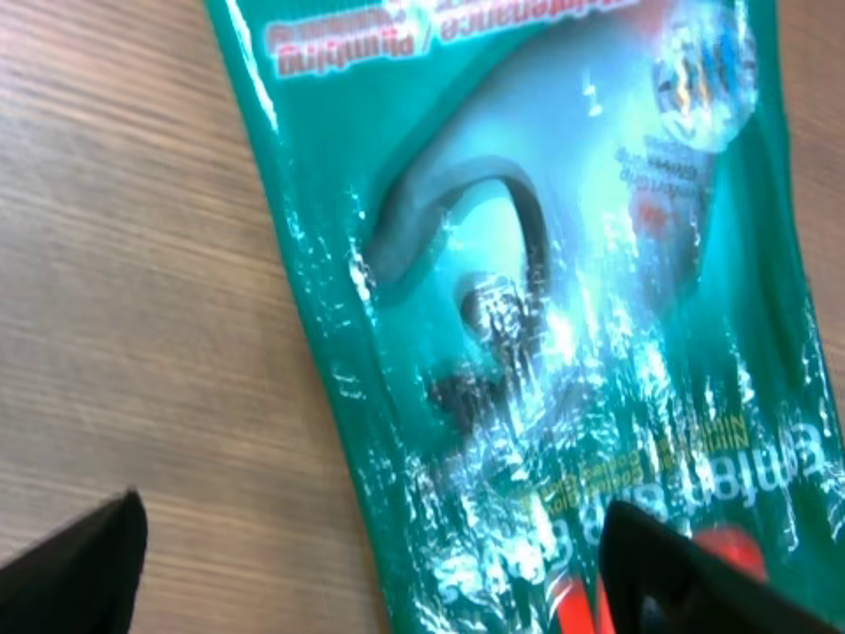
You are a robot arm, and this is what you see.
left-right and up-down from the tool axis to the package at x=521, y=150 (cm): right by 4, up by 5
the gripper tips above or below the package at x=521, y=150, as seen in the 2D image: below
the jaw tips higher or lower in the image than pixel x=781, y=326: lower
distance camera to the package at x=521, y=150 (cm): 14
